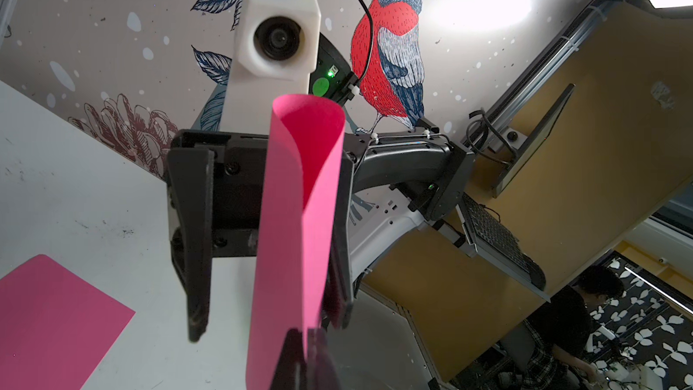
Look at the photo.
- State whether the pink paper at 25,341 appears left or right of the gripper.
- left
